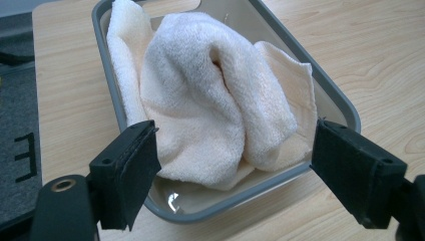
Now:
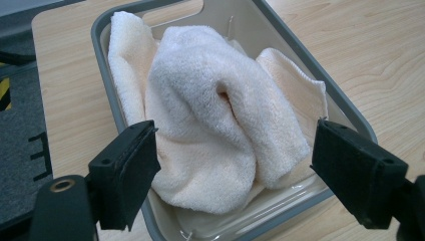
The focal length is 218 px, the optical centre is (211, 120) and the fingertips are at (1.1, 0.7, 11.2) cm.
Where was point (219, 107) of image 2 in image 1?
[212, 70]
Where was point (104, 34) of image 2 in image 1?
[104, 19]
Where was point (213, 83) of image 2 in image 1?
[206, 45]
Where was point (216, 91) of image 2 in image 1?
[209, 55]
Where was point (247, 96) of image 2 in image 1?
[237, 62]
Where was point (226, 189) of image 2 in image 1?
[215, 159]
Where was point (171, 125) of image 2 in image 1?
[164, 95]
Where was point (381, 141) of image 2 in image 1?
[366, 134]
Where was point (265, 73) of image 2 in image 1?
[255, 49]
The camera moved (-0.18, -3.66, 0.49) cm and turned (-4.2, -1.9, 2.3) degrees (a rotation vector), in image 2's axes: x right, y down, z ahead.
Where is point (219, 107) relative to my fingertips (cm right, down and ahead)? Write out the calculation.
In image 1: (212, 70)
Lens distortion: small
With the camera's turn undone = (212, 70) rotated by (4.2, 1.9, -2.3) degrees = (217, 53)
Disparity in y = 53 − 107 = -54 px
Pixels from centre = 53 − 120 = -67 px
Depth = (focal length × move down − pixels from centre × move ahead) / disparity = (218 × (-3.66) − (-67) × 0.49) / (-54) = (-797.88 − (-32.83)) / (-54) = -765.05 / (-54) = 14.2 cm
Right of the camera = (x − centre x) × depth / focal length = (219 − 211) × 14.2 / 218 = 0.5 cm
Down from the camera = (y − centre y) × depth / focal length = (107 − 120) × 14.2 / 218 = -0.8 cm
Offset = (right, down, depth) − fingertips = (0.5, -0.8, 14.2) − (1.1, 0.7, 11.2) = (-0.6, -1.5, 3.0) cm
Would the fingertips close on that exact spot? no
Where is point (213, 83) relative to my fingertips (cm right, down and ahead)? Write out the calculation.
In image 1: (206, 45)
Lens distortion: small
With the camera's turn undone = (206, 45) rotated by (4.2, 1.9, -2.3) degrees = (210, 27)
Disparity in y = 27 − 83 = -56 px
Pixels from centre = 27 − 120 = -93 px
Depth = (focal length × move down − pixels from centre × move ahead) / disparity = (218 × (-3.66) − (-93) × 0.49) / (-56) = (-797.88 − (-45.57)) / (-56) = -752.31 / (-56) = 13.4 cm
Right of the camera = (x − centre x) × depth / focal length = (213 − 211) × 13.4 / 218 = 0.1 cm
Down from the camera = (y − centre y) × depth / focal length = (83 − 120) × 13.4 / 218 = -2.3 cm
Offset = (right, down, depth) − fingertips = (0.1, -2.3, 13.4) − (1.1, 0.7, 11.2) = (-1.0, -3.0, 2.2) cm
Would the fingertips close on that exact spot? no
